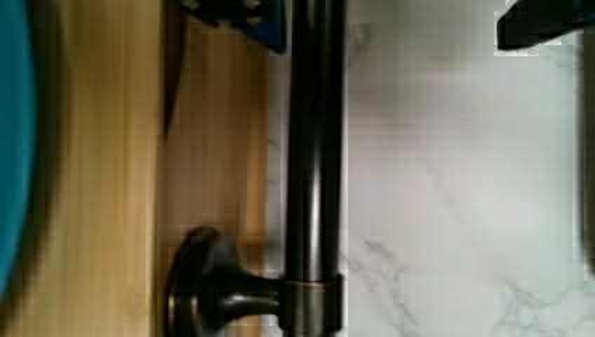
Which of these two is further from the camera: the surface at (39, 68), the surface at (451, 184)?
The surface at (451, 184)

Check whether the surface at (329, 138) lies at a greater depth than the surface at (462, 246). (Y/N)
N

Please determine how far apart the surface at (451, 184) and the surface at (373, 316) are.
3.4 in

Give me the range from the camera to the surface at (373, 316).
9.6 in

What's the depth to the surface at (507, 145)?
9.1 in

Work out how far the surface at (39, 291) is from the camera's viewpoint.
5.3 in

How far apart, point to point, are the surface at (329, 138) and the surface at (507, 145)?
4.8 in

